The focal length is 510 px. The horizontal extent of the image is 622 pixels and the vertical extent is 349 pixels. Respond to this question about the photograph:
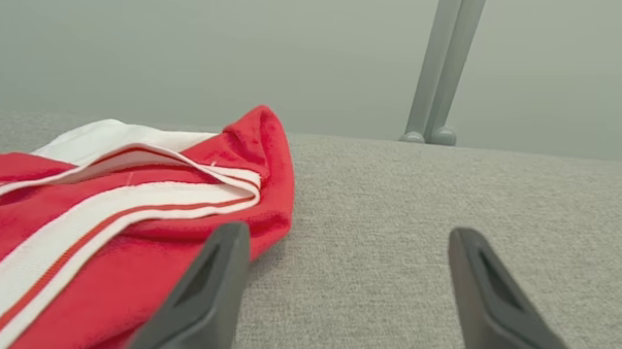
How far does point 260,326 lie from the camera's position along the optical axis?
6.86 inches

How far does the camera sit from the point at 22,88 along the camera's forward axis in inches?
22.08

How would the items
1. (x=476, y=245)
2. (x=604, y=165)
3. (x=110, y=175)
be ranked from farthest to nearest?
(x=604, y=165)
(x=110, y=175)
(x=476, y=245)

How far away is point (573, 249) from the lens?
24.5 cm

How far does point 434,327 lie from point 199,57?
472mm

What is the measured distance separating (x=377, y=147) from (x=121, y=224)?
208 mm

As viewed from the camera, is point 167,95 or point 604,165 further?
point 167,95

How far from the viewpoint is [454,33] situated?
63.1cm

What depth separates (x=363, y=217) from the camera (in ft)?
0.81

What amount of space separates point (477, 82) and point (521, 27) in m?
0.09

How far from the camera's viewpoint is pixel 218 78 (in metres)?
0.60

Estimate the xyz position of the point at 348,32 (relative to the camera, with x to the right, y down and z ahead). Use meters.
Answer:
(0.044, -0.166, 0.600)

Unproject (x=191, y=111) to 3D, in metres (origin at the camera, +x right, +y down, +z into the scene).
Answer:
(-0.142, -0.075, 0.611)

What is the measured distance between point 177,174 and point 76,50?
0.42 m

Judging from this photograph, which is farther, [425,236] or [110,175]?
[425,236]

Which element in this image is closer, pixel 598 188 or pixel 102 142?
pixel 102 142

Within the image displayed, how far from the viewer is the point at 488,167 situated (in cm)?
33.5

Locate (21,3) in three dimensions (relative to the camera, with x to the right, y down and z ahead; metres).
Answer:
(-0.290, -0.171, 0.523)

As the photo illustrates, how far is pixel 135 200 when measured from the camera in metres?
0.17

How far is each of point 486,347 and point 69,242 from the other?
125 mm

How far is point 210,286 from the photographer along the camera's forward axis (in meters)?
0.08

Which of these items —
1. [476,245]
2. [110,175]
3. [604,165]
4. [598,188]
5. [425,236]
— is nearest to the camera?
[476,245]

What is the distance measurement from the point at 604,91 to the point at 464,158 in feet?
1.63
